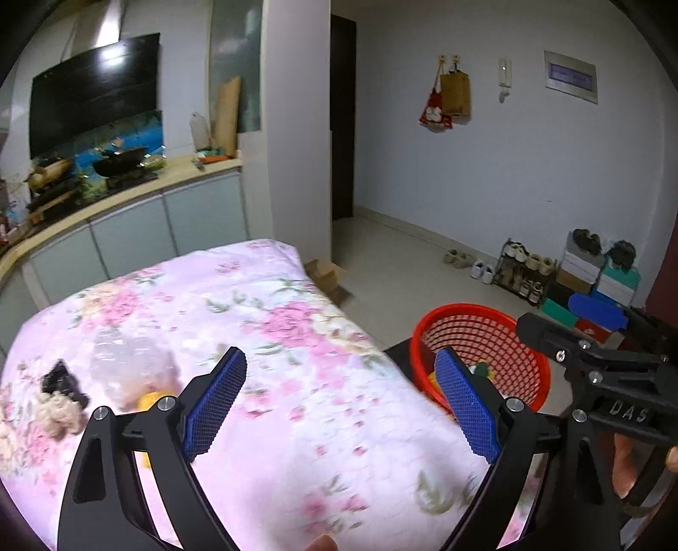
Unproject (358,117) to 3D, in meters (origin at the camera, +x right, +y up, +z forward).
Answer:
(0.183, 1.497, 2.048)

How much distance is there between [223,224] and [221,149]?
37.2cm

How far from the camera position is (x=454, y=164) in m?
1.660

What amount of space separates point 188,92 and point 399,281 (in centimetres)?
179.8

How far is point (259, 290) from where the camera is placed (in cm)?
36.6

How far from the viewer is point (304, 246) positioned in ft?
3.951

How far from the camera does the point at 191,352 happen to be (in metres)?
0.265

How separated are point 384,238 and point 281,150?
1365 mm

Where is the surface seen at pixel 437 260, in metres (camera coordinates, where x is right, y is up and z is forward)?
(0.732, 0.159, 1.831)

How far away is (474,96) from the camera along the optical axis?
1.280 m

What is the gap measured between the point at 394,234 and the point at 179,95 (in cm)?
196.9

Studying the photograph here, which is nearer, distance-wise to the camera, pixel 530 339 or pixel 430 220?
pixel 530 339

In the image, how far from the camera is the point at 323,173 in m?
1.094

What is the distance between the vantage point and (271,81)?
728mm

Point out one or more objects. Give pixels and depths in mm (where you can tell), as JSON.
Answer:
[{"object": "pale crumpled wad", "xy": [59, 413]}, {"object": "flowered tablecloth", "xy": [296, 339], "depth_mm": 285}, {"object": "dark scrap", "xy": [63, 379]}, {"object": "clear plastic bottle", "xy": [135, 364]}]

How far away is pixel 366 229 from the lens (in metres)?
2.270

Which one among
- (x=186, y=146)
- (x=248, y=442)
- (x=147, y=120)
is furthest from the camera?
(x=186, y=146)

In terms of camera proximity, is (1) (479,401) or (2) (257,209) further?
(2) (257,209)
